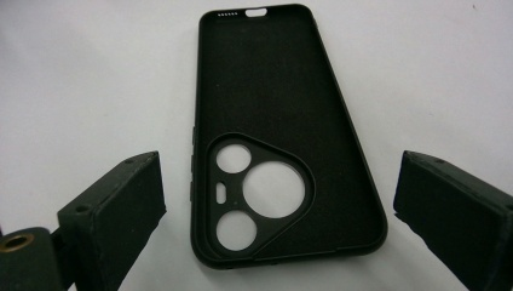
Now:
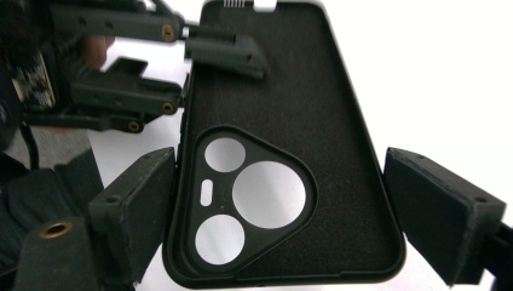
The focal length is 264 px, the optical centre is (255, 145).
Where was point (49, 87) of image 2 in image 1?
out of view
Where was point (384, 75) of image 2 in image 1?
out of view
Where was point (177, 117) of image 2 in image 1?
[71, 32]
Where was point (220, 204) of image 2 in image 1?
moved
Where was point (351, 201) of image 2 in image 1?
moved
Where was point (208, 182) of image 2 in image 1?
moved
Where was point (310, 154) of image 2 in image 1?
moved
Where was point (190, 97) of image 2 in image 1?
moved
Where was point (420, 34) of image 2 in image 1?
out of view
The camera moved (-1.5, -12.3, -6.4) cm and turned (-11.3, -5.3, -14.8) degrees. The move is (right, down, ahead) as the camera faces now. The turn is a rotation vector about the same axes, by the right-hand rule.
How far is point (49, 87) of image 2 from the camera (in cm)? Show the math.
In image 1: out of view, so can't triangulate
Depth ≈ 11.8 cm
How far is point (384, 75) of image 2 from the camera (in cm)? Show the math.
In image 1: out of view, so can't triangulate
Depth ≈ 25.7 cm
